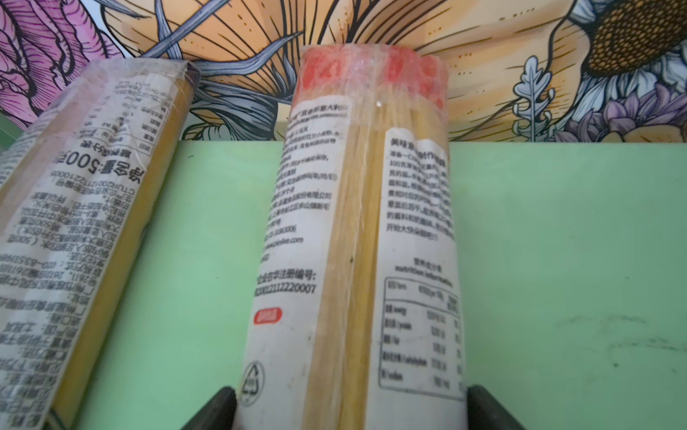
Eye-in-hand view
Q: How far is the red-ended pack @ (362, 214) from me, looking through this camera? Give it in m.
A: Roughly 0.10 m from the viewpoint.
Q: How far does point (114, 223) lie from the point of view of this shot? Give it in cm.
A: I'd say 13 cm.
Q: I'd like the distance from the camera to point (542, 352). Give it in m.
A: Approximately 0.11 m.
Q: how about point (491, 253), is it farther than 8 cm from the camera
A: yes
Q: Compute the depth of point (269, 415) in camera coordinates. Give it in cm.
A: Its depth is about 7 cm.
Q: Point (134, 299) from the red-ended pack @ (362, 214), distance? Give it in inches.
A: roughly 5 in
